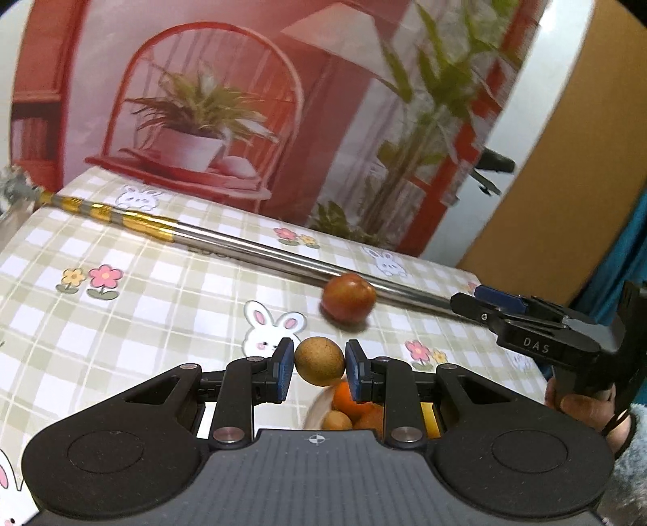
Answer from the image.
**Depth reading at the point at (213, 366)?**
10.3 inches

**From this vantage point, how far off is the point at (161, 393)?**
3.1 inches

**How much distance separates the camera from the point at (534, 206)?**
22.9 inches

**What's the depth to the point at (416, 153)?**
27.0 inches

